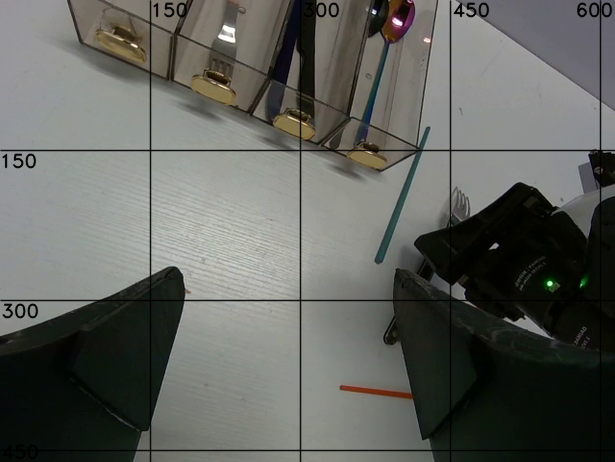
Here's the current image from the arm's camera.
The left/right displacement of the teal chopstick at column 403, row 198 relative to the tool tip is five inches right.
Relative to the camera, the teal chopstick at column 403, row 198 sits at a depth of seventeen inches.
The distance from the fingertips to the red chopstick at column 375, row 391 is eleven inches.
